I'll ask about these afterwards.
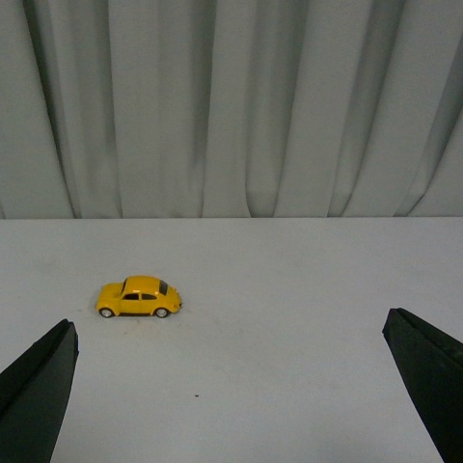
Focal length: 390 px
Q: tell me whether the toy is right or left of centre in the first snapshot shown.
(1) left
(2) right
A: 1
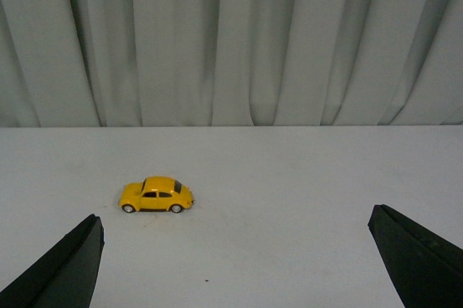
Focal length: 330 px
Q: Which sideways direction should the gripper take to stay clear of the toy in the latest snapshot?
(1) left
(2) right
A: 2
